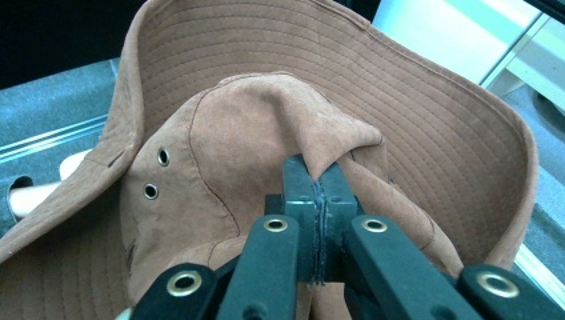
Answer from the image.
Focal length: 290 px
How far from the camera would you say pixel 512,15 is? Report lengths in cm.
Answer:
approx. 108.9 centimeters
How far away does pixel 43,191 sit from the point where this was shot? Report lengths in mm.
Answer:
approx. 373 millimeters
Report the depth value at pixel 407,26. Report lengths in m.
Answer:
approx. 1.400 meters
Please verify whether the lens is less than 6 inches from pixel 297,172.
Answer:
yes
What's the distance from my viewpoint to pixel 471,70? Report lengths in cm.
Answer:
approx. 128.4 centimeters
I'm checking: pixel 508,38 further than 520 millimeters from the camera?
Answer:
yes
